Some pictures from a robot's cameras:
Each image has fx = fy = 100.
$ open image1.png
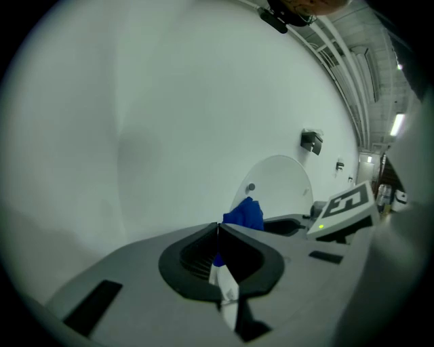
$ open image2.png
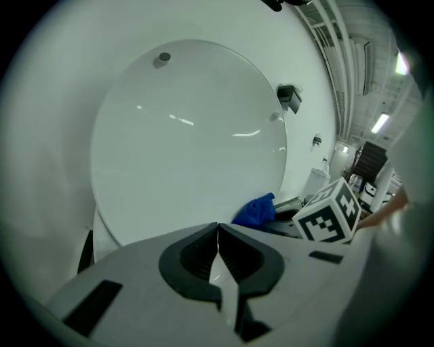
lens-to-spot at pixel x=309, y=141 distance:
101.8 centimeters
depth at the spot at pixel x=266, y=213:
22.0 centimeters
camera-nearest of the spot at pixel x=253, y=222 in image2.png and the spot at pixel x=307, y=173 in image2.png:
the spot at pixel x=253, y=222 in image2.png
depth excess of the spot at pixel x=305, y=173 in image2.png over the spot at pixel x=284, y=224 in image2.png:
116.0 centimeters
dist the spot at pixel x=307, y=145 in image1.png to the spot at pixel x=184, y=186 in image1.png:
83.7 centimeters
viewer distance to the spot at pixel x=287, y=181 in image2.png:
108.4 centimeters
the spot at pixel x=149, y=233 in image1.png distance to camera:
43.5 centimeters
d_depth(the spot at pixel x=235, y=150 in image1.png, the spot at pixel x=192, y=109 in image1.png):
8.8 centimeters
